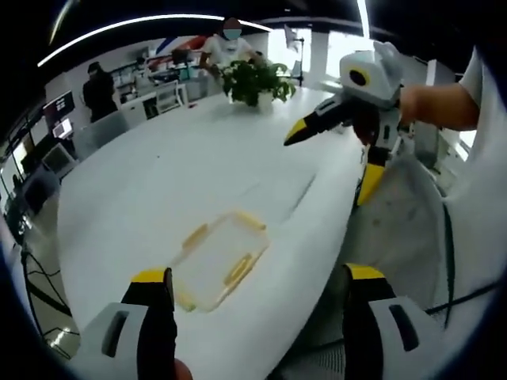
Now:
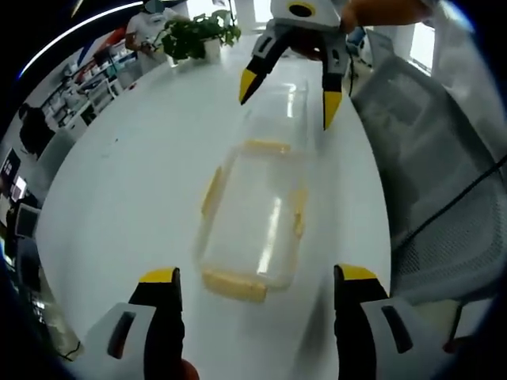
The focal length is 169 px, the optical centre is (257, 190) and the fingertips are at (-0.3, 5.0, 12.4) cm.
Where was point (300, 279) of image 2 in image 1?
[219, 313]
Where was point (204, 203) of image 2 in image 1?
[186, 242]
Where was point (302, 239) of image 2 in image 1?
[233, 291]
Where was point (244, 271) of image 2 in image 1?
[190, 293]
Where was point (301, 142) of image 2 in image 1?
[282, 220]
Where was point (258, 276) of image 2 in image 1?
[197, 299]
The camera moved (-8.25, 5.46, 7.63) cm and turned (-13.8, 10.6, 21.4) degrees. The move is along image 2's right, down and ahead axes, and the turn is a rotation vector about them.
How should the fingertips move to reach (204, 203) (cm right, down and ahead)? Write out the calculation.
Same point in image 1: (186, 242)
Lens distortion: too large to triangulate
Depth by eye ≈ 19.8 cm
Right of the camera ≈ -6.5 cm
Down from the camera ≈ 1.7 cm
From the fingertips = (right, down, depth) − fingertips = (-6.5, 1.7, 19.8) − (-0.3, 5.0, 12.4) = (-6.2, -3.3, 7.4) cm
Between the fingers? no
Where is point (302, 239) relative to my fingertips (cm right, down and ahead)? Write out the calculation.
Same point in image 1: (233, 291)
Lens distortion: large, but it has little effect on this depth
Without the rotation = (233, 291) rotated by (13.8, -10.6, -21.4) degrees = (234, 251)
Parallax in x = 234 − 302 = -68 px
Pixels from centre = 234 − 257 = -23 px
Depth = (focal length × move right − pixels from centre × move ahead) / parallax = (169 × (-8.25) − (-23) × 7.63) / (-68) = (-1394.25 − (-175.49)) / (-68) = -1218.76 / (-68) = 17.9 cm
Right of the camera ≈ 5.0 cm
Down from the camera ≈ 5.5 cm
From the fingertips = (right, down, depth) − fingertips = (5.0, 5.5, 17.9) − (-0.3, 5.0, 12.4) = (5.3, 0.5, 5.5) cm
Between the fingers? no
